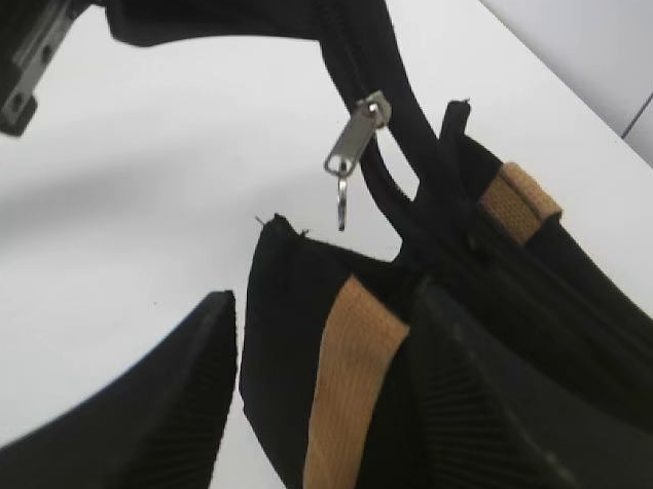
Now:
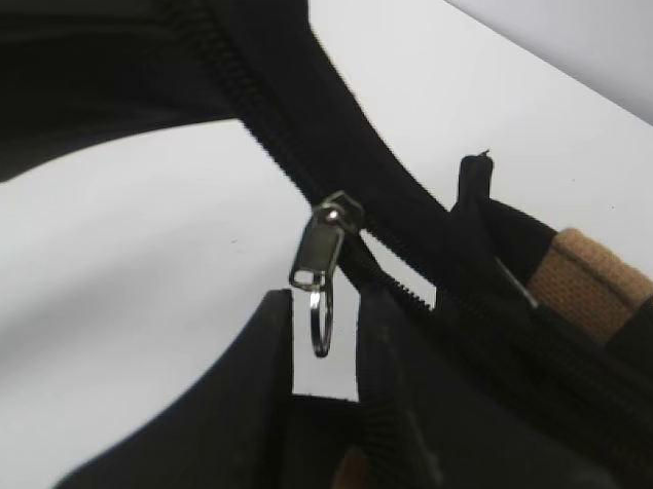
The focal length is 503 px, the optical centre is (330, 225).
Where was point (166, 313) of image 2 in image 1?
[172, 211]
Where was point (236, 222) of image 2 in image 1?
[243, 145]
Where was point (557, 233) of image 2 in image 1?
[503, 164]
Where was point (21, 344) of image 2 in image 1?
[39, 216]
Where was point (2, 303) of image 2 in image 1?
[23, 178]
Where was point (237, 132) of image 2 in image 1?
[254, 66]
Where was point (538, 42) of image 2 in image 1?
[533, 38]
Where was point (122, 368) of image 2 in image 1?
[129, 249]
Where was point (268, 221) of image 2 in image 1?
[272, 149]
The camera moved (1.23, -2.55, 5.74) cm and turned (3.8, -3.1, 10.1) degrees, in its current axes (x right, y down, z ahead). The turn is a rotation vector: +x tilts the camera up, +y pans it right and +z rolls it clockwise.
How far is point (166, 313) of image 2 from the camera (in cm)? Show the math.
Match in image 1: (172, 211)
Lens distortion: small
Without the rotation = (172, 211) rotated by (-3.8, 3.1, -10.1) degrees = (204, 269)
Shift in y = 269 − 313 = -44 px
Pixels from centre = 269 − 225 = 44 px
Depth = (focal length × move down − pixels from centre × move ahead) / shift = (503 × (-2.55) − 44 × 5.74) / (-44) = (-1282.65 − 252.56) / (-44) = -1535.21 / (-44) = 34.9 cm
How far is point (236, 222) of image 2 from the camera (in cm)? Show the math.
Match in image 1: (243, 145)
Lens distortion: small
Without the rotation = (243, 145) rotated by (-3.8, 3.1, -10.1) degrees = (262, 193)
Shift in y = 193 − 222 = -29 px
Pixels from centre = 193 − 225 = -32 px
Depth = (focal length × move down − pixels from centre × move ahead) / shift = (503 × (-2.55) − (-32) × 5.74) / (-29) = (-1282.65 − (-183.68)) / (-29) = -1098.97 / (-29) = 37.9 cm
